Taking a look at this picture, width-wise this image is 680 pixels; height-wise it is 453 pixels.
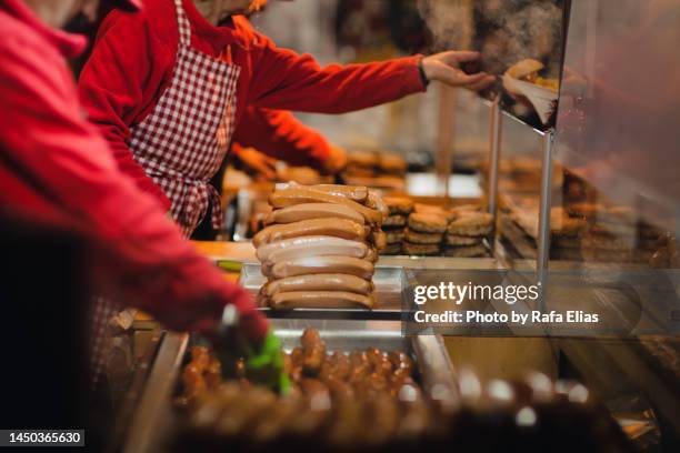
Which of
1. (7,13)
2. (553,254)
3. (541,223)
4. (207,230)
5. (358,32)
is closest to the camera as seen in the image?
(7,13)

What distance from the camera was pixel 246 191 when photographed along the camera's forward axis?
511 cm

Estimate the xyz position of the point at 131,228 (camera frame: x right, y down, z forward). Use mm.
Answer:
(-390, 3, 1644)

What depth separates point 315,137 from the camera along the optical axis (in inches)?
199

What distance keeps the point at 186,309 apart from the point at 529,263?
78.2 inches

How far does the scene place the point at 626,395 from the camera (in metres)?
2.79

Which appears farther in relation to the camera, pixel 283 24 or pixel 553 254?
pixel 283 24

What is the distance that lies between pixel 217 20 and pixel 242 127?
159 centimetres

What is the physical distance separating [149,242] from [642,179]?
7.70ft

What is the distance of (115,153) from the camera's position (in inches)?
117

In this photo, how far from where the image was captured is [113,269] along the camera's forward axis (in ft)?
5.48

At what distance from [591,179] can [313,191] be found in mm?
1334

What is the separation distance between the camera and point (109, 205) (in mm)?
1635

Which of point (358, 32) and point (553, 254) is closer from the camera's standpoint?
point (553, 254)

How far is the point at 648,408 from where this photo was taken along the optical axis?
8.83ft

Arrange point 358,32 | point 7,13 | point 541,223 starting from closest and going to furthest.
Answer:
1. point 7,13
2. point 541,223
3. point 358,32

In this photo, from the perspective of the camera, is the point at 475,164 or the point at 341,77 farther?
the point at 475,164

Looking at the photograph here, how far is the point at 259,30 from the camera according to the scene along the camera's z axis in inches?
157

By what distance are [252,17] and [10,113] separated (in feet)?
8.07

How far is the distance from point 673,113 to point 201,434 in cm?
240

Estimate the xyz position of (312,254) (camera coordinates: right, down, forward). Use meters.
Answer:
(-0.09, 0.09, 2.79)

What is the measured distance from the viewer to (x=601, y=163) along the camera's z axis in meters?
3.74

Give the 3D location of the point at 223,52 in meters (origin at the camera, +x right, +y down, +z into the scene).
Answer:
(-0.45, -0.67, 3.40)
